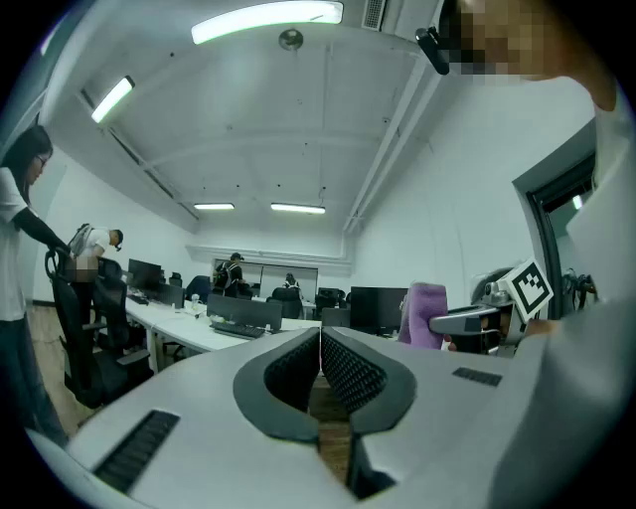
### In terms of depth, which comes first from the camera: the surface at (246, 225) or the surface at (385, 269)? Tell me briefly.
The surface at (385, 269) sits closer.

### Does the surface at (248, 160) or the surface at (429, 245) sit farther from the camera? Tell me briefly.
The surface at (248, 160), it's more distant.

### I'm trying to figure out how much farther back the surface at (223, 240) is than the surface at (440, 140). Any idea? Give it in meters. Tell me briefly.
It's 3.27m farther away.

### how far is the surface at (440, 140) from the surface at (338, 168) in real life
Give it in meters. Tell me briefly.
Best guess: 1.96m.

### Could you estimate how far the surface at (338, 168) is from the camera? Give it in meters. Tell me briefly.
The depth is 2.74m.

### How long would a straight line from the surface at (385, 269) to the surface at (223, 240) be? Give it in meters. Tell me briefly.
About 4.68m, straight-line.

### How much is the distance from the surface at (248, 160) to the surface at (246, 225)? Give it in meters. Tell me briefly.
Roughly 2.27m.

